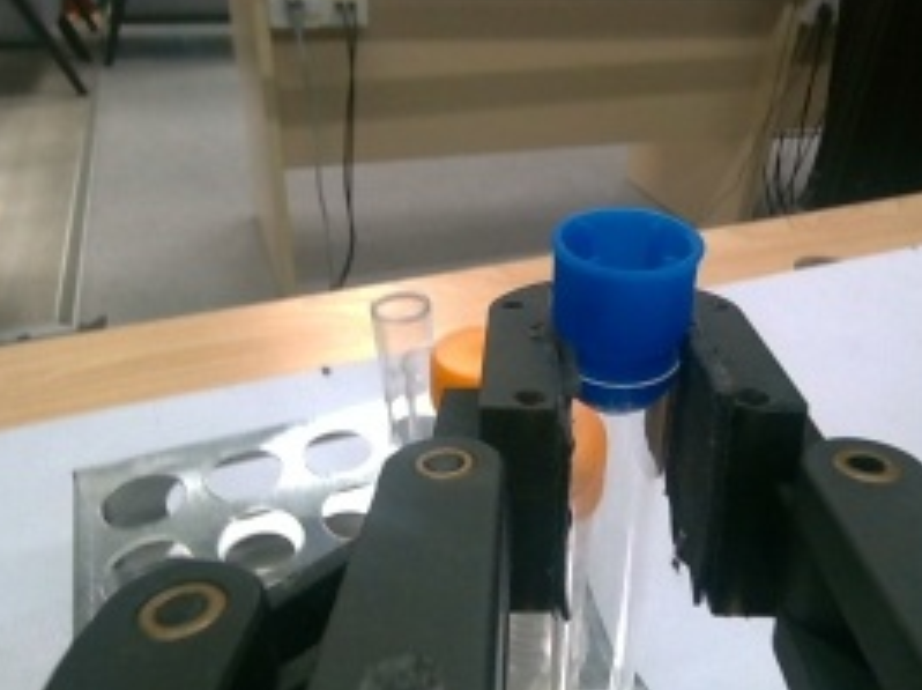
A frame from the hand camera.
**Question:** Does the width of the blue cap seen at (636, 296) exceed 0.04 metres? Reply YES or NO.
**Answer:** NO

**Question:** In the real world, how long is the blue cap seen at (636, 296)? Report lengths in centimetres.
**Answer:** 2.8

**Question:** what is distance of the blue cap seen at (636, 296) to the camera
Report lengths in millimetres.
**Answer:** 91

